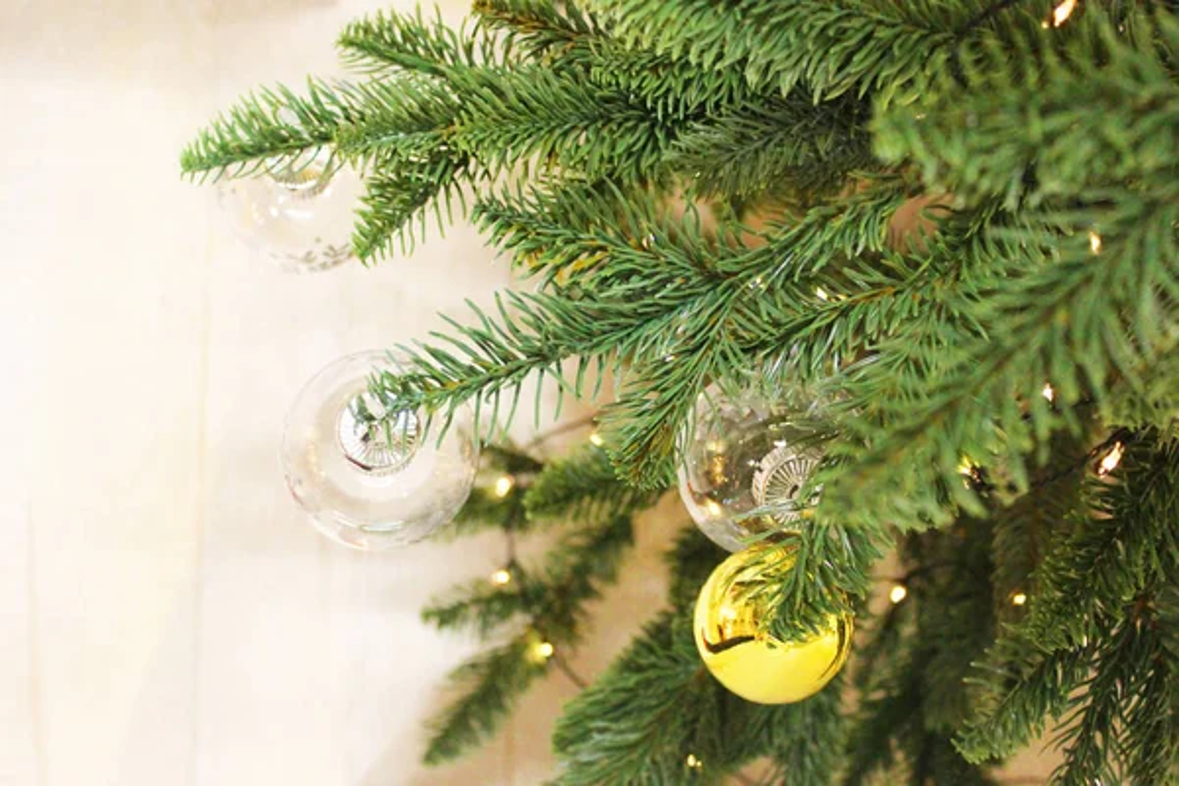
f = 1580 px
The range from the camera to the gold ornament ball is 58.6 centimetres.
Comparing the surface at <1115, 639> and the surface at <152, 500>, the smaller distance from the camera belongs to the surface at <1115, 639>.
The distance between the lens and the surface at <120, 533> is 83.6 centimetres.
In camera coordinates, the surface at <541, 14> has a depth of 57.5 centimetres.
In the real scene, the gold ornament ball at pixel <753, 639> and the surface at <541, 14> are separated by 24.3 centimetres, point to point.
